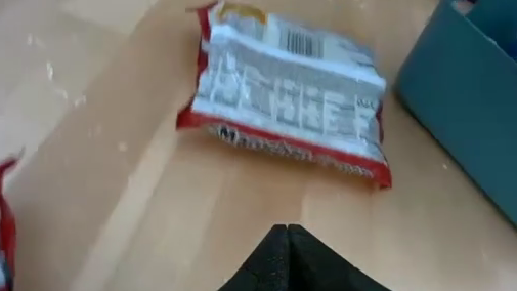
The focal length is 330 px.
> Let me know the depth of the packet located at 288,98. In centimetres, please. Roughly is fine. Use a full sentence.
In this image, the depth of the packet located at 288,98 is roughly 20 centimetres.
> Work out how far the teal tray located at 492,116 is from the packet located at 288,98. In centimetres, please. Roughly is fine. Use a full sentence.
The teal tray located at 492,116 and the packet located at 288,98 sit about 14 centimetres from each other.
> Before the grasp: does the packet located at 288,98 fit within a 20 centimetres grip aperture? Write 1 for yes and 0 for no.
1
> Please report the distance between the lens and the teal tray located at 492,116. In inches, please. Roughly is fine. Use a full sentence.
In this image, the depth of the teal tray located at 492,116 is roughly 9 inches.
